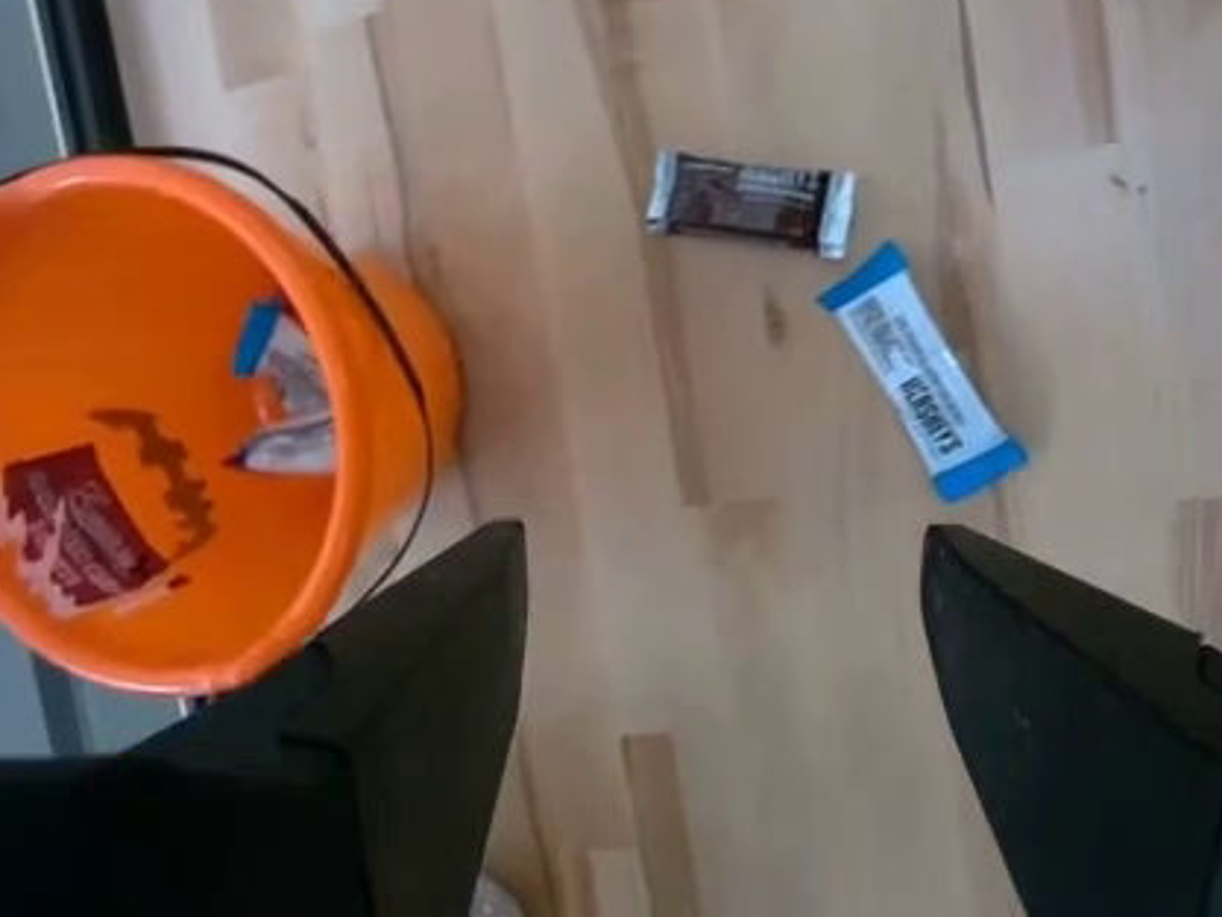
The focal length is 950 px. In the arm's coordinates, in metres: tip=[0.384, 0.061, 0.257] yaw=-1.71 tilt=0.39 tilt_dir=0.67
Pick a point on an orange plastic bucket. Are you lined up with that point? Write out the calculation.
Orange plastic bucket: pixel (153, 561)
Spot straight below the gripper: (870, 396)
Offset right in the image ≈ -0.255 m
Offset up in the image ≈ -0.060 m
Image right, in the arm's axes = (cos(yaw), sin(yaw)) = (cos(-1.71), sin(-1.71)) = (-0.139, -0.990)
Image up, in the arm's axes = (-sin(yaw), cos(yaw)) = (0.990, -0.139)
Move = offset right × image right + offset up × image up = -0.255 × (-0.139, -0.990) + (-0.060) × (0.990, -0.139) = (-0.024, 0.261) m
Target = tip + move = (0.384, 0.061) + (-0.024, 0.261) = (0.360, 0.322) m
Length of the move = √((-0.024)² + 0.261²) = 0.262 m
Lined up (within 0.02 m)? 0.262 ≥ 0.02, so no
